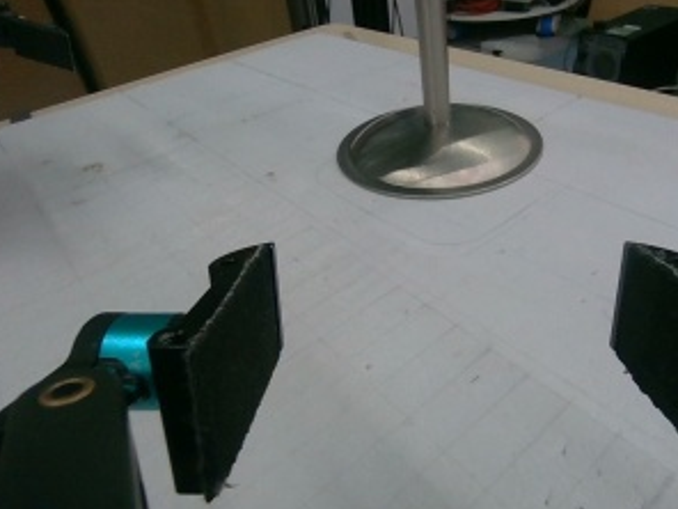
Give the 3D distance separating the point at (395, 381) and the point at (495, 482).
5.6 cm.
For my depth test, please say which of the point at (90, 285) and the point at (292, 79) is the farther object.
The point at (292, 79).
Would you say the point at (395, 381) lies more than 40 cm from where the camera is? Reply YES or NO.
NO.
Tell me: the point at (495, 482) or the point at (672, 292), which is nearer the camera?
The point at (672, 292).
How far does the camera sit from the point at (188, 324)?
7.5 cm.
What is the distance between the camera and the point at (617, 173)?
29.5 cm.
